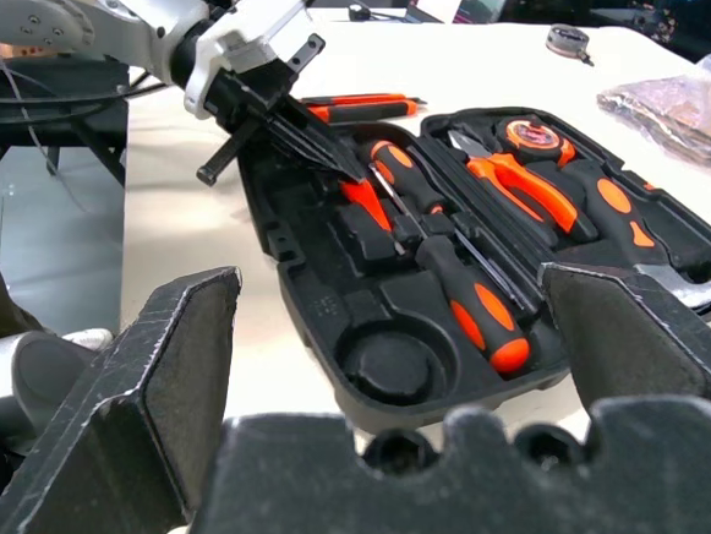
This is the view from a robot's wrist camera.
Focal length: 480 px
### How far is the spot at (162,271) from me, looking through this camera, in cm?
About 28.1 cm.

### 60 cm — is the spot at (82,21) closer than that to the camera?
Yep.

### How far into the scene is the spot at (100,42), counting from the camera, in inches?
About 11.6 in.

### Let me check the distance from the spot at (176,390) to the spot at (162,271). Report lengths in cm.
About 23.4 cm.

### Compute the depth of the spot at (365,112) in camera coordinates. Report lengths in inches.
About 17.8 in.

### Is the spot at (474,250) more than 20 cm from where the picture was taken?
Yep.

